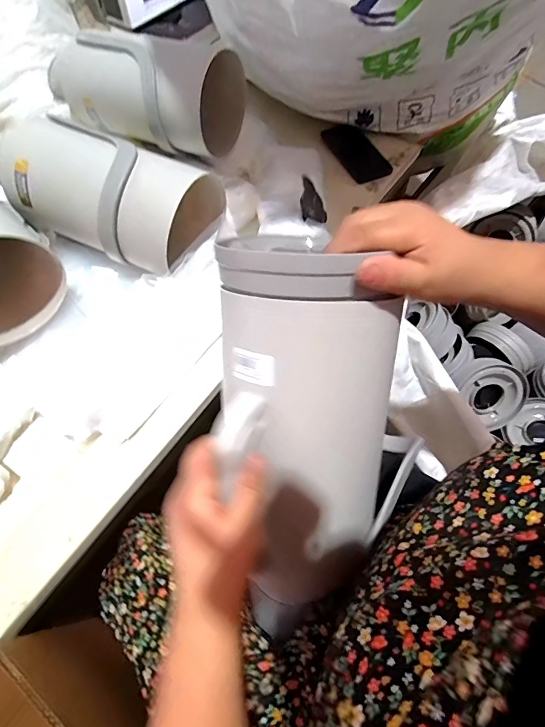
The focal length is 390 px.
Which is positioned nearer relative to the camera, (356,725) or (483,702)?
(483,702)

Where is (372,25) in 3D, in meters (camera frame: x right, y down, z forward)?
(0.110, -0.371, 0.432)

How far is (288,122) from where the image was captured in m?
0.794

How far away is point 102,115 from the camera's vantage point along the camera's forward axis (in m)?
0.682

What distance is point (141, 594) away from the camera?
43.2 centimetres

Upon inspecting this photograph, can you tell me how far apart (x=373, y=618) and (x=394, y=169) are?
2.517 ft

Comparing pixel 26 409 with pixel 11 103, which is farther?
pixel 11 103

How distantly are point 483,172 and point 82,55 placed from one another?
0.756m

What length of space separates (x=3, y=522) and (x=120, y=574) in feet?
0.513

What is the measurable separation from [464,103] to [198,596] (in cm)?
93.7

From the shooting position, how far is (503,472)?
0.871ft

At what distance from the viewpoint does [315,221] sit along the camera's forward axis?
1.990 feet

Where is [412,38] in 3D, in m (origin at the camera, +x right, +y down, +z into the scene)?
(0.173, -0.401, 0.487)

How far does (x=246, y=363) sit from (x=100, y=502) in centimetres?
31.3

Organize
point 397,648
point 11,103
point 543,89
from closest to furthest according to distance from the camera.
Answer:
point 397,648, point 11,103, point 543,89

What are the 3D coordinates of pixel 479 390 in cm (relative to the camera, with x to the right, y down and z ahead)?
(43.5, 5.7, 82.7)

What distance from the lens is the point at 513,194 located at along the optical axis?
797 millimetres

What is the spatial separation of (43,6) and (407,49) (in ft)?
2.237

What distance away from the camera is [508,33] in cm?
57.0

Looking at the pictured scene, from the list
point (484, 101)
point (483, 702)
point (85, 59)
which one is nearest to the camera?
point (483, 702)

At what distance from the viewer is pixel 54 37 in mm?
737

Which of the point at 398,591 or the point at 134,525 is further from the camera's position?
the point at 134,525

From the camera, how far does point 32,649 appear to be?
0.392m
